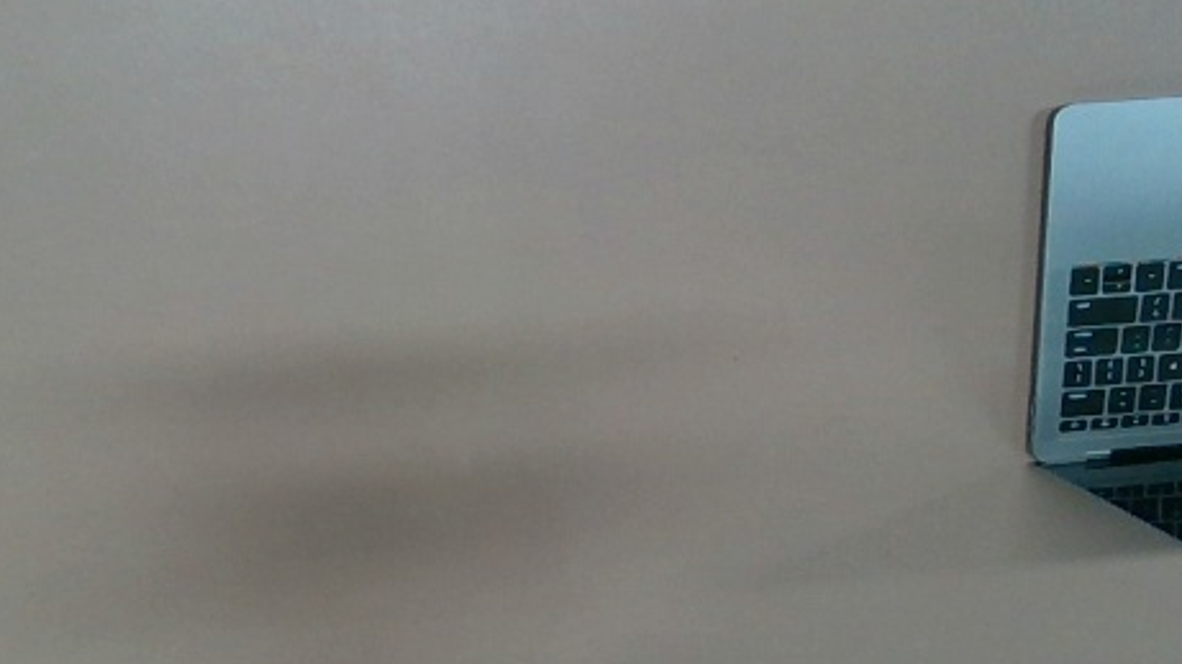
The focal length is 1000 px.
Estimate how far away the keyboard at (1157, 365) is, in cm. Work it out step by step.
Physical size ≈ 10.1 cm
Edge pixels: (1157, 260), (1157, 426)
Size in pixels = 426 − 260 = 166 px
Distance from the camera = focal length × physical size / size in pixels = 1000 × 10.1 / 166 = 60.8 cm
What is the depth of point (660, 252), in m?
0.557
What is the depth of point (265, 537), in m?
0.584
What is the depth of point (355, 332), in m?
0.560
